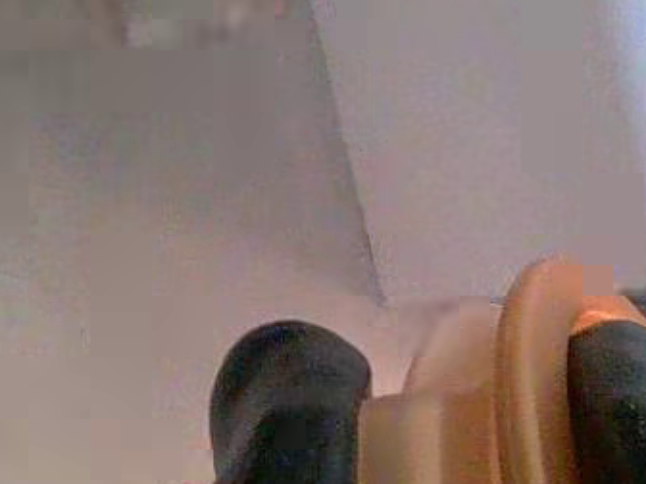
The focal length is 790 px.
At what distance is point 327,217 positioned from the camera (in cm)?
66.8

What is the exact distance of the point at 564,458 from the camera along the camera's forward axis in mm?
70

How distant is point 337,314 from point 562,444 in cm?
59.4

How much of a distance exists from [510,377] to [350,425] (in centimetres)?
1.7

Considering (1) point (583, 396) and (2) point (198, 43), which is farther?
(2) point (198, 43)

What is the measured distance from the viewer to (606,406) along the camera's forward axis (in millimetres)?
70

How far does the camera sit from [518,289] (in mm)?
90

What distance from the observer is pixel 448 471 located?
0.071 metres

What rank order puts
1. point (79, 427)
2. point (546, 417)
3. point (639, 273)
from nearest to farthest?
point (546, 417) < point (639, 273) < point (79, 427)

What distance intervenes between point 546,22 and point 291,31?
0.347 m

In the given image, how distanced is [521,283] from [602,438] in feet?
0.087

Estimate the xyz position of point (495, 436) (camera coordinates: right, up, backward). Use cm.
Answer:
(1.6, -1.9, -7.2)

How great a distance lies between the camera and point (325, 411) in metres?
0.077

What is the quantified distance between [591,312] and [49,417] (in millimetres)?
584

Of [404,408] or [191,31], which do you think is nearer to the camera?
[404,408]

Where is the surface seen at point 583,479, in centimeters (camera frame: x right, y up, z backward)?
(2.4, -2.2, -6.9)

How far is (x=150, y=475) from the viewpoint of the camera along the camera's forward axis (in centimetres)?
62.3

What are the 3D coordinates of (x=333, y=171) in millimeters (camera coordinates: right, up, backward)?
(11, 58, -670)

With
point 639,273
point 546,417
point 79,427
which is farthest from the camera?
point 79,427

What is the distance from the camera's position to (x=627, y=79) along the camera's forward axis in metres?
0.314

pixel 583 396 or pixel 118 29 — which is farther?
pixel 118 29

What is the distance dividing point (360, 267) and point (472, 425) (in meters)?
0.596

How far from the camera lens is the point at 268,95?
66.4cm
